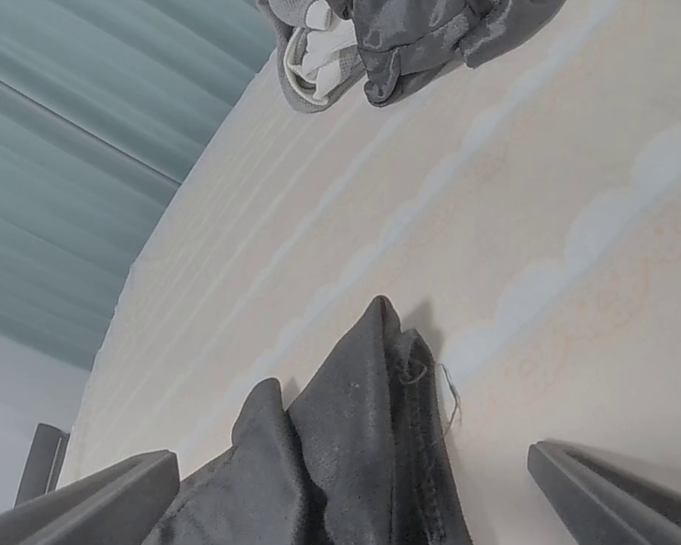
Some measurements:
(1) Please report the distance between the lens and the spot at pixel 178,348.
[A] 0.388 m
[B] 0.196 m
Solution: [A] 0.388 m
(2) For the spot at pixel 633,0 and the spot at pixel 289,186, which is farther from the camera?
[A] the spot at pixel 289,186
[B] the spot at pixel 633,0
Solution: [A] the spot at pixel 289,186
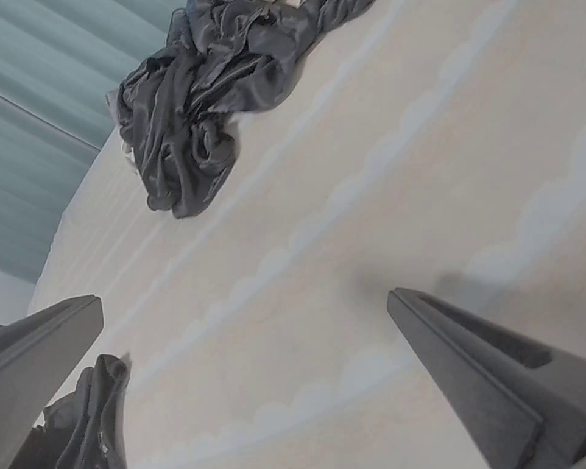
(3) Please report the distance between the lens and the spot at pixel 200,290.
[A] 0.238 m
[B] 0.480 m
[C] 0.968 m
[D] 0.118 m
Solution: [A] 0.238 m
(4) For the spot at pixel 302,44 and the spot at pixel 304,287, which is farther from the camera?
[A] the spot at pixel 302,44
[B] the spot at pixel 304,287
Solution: [A] the spot at pixel 302,44
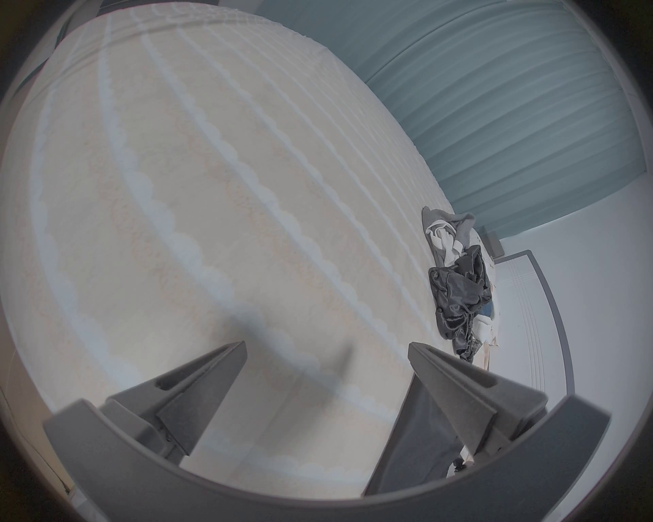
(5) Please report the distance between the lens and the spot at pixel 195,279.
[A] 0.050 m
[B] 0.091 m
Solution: [B] 0.091 m
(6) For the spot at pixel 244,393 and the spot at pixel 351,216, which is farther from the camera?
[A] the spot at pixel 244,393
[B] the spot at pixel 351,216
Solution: [B] the spot at pixel 351,216
